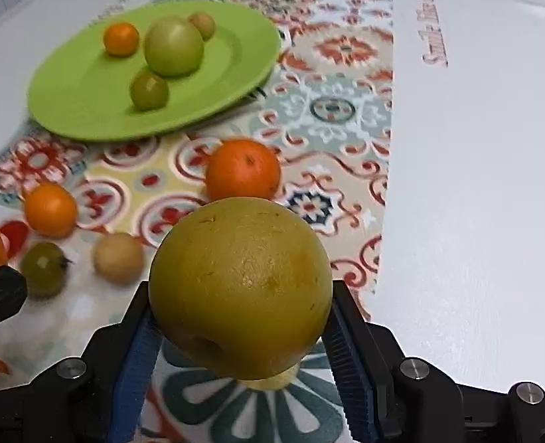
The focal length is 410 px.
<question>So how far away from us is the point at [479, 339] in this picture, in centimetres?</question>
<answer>That's 17.4 cm.</answer>
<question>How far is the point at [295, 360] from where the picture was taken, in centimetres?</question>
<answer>The depth is 9.9 cm.</answer>
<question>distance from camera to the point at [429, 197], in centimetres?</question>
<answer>It's 22.8 cm away.</answer>
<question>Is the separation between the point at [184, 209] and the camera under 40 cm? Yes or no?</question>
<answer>yes</answer>
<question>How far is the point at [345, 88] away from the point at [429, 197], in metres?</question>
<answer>approx 0.116 m</answer>
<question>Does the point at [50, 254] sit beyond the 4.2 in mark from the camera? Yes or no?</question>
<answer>yes</answer>
